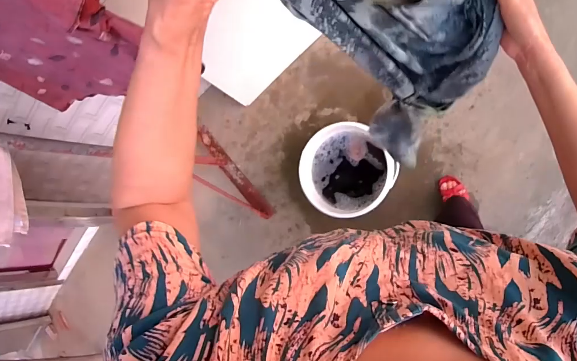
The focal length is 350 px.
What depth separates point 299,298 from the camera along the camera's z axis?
267mm

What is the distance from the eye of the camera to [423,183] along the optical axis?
127.0cm

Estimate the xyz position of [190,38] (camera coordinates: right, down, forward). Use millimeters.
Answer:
(-76, -102, 241)

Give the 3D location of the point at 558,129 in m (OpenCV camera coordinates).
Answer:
(0.301, -0.049, 0.309)

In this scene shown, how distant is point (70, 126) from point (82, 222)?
67.7 centimetres

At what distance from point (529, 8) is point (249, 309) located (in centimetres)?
40.8

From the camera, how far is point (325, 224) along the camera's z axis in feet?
4.641

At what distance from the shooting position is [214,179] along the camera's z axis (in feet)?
4.815

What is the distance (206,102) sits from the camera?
1641 mm

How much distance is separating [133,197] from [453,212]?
2.486 feet

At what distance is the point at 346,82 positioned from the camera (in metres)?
1.368

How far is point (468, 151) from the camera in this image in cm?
119.9

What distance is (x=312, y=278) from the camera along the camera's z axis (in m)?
0.287

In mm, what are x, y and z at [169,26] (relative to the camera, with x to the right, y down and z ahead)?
(-84, -100, 214)

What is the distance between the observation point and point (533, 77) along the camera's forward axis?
315 millimetres
